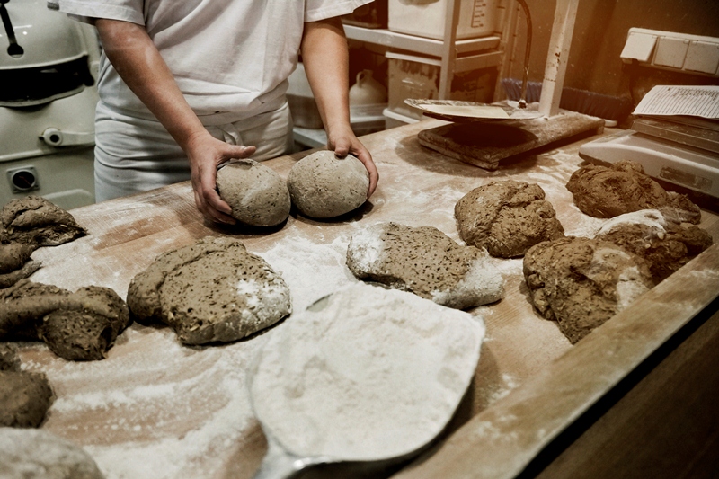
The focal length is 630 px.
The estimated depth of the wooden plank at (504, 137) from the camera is 129.8 cm.
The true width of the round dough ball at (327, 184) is 13.4 cm.
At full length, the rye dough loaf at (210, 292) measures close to 21.1 cm.
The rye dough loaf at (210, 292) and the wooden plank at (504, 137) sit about 73.2 cm from each other.
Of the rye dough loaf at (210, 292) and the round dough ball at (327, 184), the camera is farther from the round dough ball.
